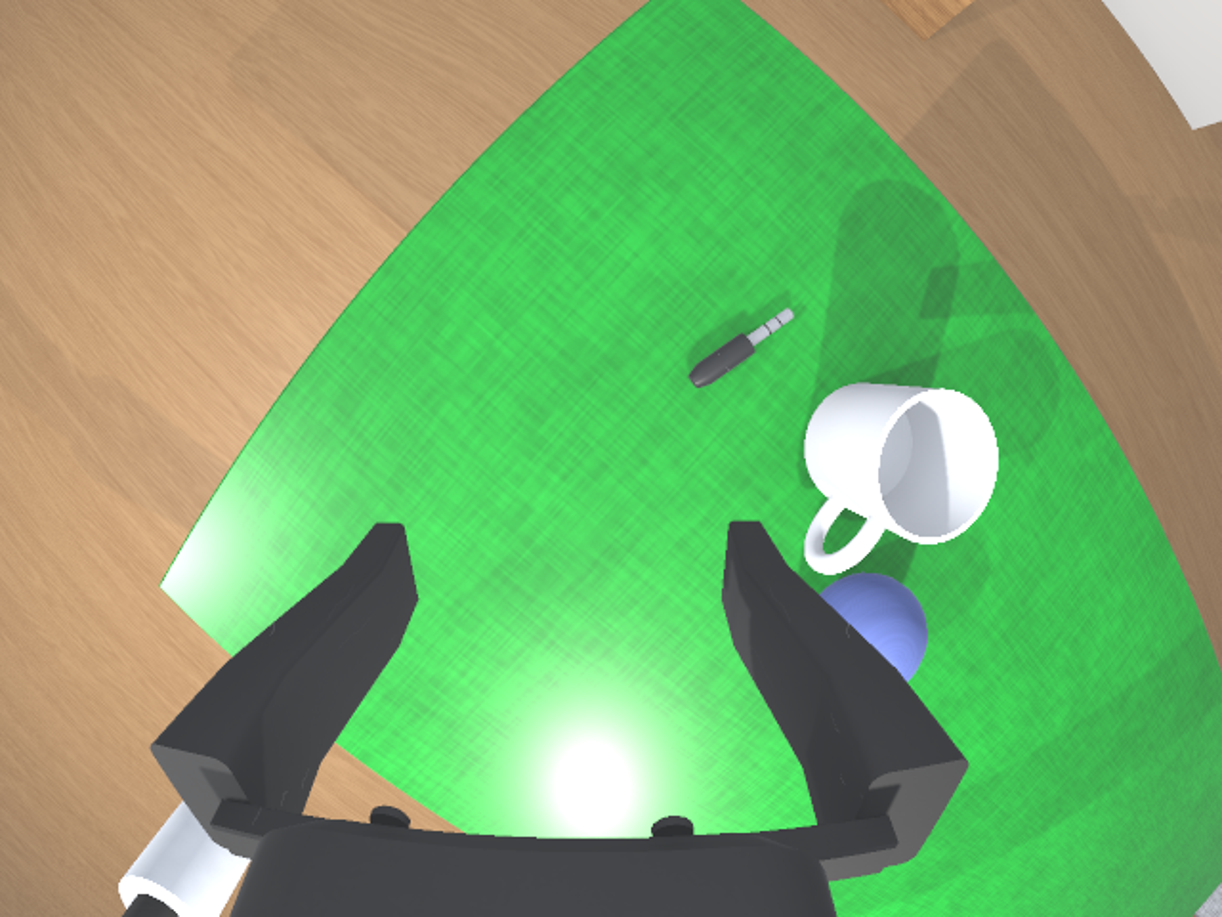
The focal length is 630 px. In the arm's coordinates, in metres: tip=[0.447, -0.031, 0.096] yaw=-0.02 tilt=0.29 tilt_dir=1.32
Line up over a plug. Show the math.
Plug: pixel (734, 352)
Going straight down, the gripper lands at: (565, 453)
Gap right in the image: about 0.087 m
Gap up in the image: about 0.052 m
Image right, in the arm's axes = (cos(yaw), sin(yaw)) = (cos(-0.02), sin(-0.02)) = (1.000, -0.020)
Image up, in the arm's axes = (-sin(yaw), cos(yaw)) = (0.020, 1.000)
Move = gap right * image right + gap up * image up = 0.087 * (1.000, -0.020) + 0.052 * (0.020, 1.000) = (0.088, 0.050) m
New position = tip + move = (0.447, -0.031) + (0.088, 0.050) = (0.535, 0.019) m
Distance to move = sqrt(0.088^2 + 0.050^2) = 0.101 m
Lined up to begin with (within 0.02 m)? 0.101 >= 0.02, so no
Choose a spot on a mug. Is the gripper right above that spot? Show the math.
Mug: pixel (915, 467)
Going straight down, the gripper lands at: (565, 453)
Gap right in the image: about 0.199 m
Gap up in the image: about -0.010 m
Image right, in the arm's axes = (cos(yaw), sin(yaw)) = (cos(-0.02), sin(-0.02)) = (1.000, -0.020)
Image up, in the arm's axes = (-sin(yaw), cos(yaw)) = (0.020, 1.000)
Move = gap right * image right + gap up * image up = 0.199 * (1.000, -0.020) + (-0.010) * (0.020, 1.000) = (0.199, -0.014) m
New position = tip + move = (0.447, -0.031) + (0.199, -0.014) = (0.646, -0.045) m
Distance to move = sqrt(0.199^2 + (-0.014)^2) = 0.199 m
Lined up (within 0.02 m)? 0.199 >= 0.02, so no
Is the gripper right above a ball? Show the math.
Ball: pixel (883, 618)
Going straight down, the gripper lands at: (565, 453)
Gap right in the image: about 0.157 m
Gap up in the image: about -0.079 m
Image right, in the arm's axes = (cos(yaw), sin(yaw)) = (cos(-0.02), sin(-0.02)) = (1.000, -0.020)
Image up, in the arm's axes = (-sin(yaw), cos(yaw)) = (0.020, 1.000)
Move = gap right * image right + gap up * image up = 0.157 * (1.000, -0.020) + (-0.079) * (0.020, 1.000) = (0.155, -0.082) m
New position = tip + move = (0.447, -0.031) + (0.155, -0.082) = (0.602, -0.113) m
Distance to move = sqrt(0.155^2 + (-0.082)^2) = 0.175 m
Lined up (within 0.02 m)? 0.175 >= 0.02, so no
